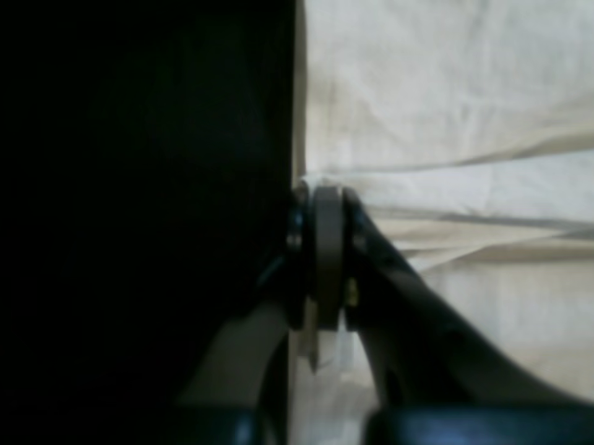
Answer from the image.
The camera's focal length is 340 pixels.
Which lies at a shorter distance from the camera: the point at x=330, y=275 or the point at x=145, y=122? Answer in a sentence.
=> Pretty sure it's the point at x=330, y=275.
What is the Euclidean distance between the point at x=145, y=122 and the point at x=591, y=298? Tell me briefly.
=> About 7.8in apart.
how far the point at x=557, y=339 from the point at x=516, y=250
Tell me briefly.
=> Estimated: 1.8in.
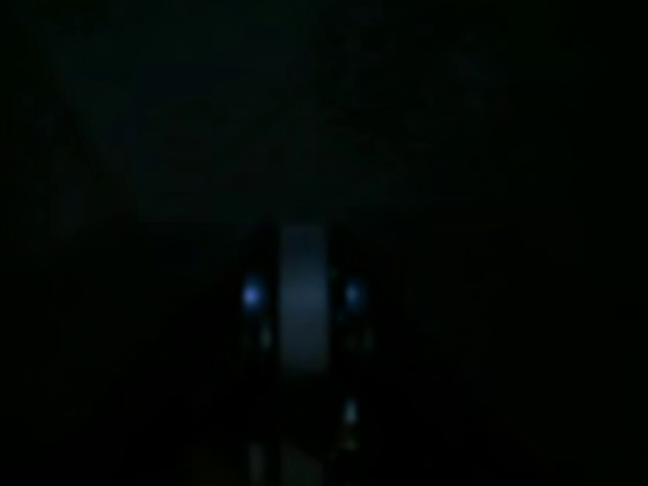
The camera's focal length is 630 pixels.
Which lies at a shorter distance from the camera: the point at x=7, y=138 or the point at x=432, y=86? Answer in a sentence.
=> Pretty sure it's the point at x=432, y=86.
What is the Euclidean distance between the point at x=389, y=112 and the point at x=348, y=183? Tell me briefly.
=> About 0.6in apart.
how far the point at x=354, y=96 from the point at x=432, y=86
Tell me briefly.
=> Estimated: 0.6in.
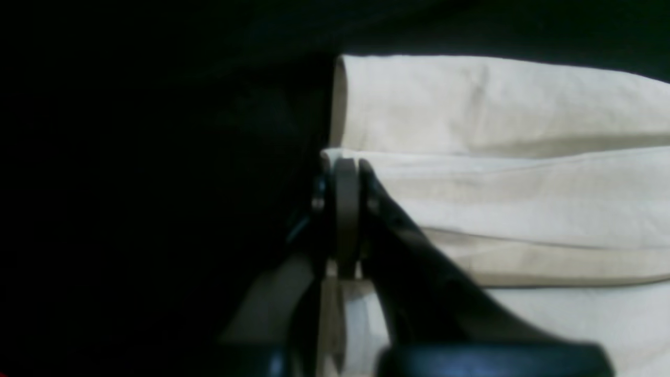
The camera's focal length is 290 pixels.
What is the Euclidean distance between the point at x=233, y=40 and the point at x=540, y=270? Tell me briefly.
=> About 7.5in apart.
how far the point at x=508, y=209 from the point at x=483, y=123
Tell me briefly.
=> Estimated: 1.7in.
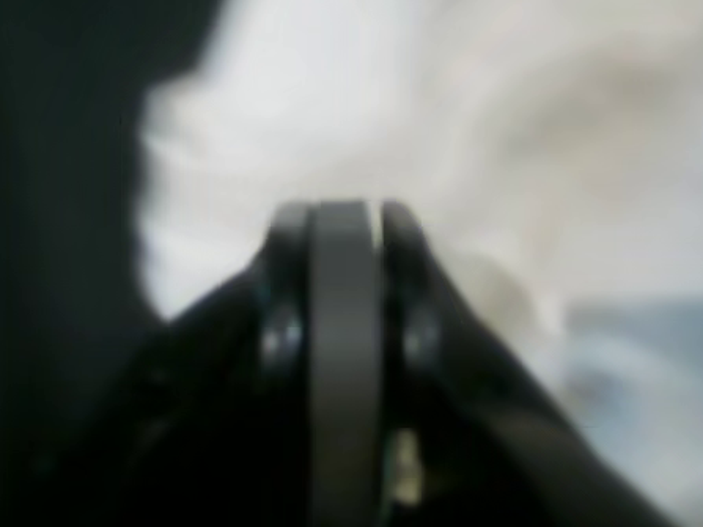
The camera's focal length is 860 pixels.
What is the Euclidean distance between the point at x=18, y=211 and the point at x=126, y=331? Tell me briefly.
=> About 1.5in apart.
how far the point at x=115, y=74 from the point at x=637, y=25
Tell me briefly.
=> Estimated: 4.2in.
